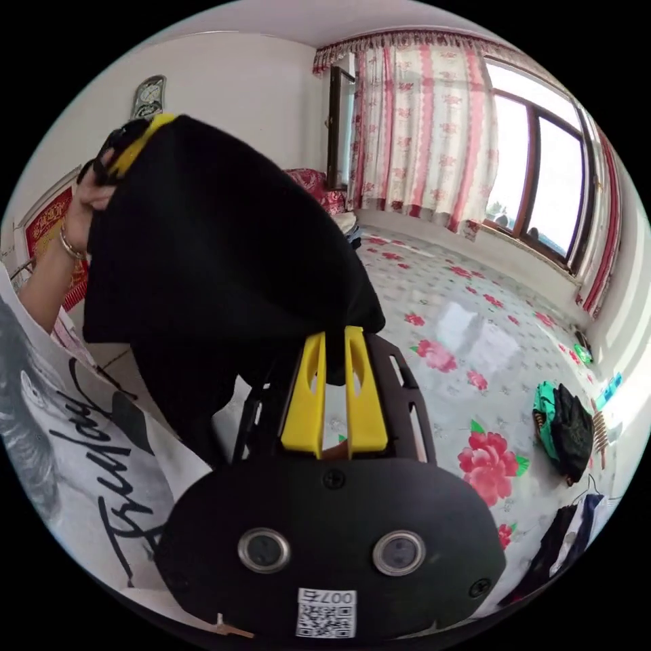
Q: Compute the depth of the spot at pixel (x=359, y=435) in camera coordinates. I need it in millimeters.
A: 60 millimeters.
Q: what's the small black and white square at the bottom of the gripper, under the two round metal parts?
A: a qr code
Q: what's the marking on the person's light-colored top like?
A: it has big black handwriting-style lettering next to a grey printed picture.
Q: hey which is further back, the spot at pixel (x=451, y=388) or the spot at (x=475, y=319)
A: The spot at (x=475, y=319).
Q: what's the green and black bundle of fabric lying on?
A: the pale flowered surface
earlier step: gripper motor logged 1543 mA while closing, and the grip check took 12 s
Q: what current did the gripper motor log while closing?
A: 1543 mA
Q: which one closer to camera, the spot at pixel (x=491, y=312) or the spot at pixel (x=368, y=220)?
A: The spot at pixel (x=491, y=312).
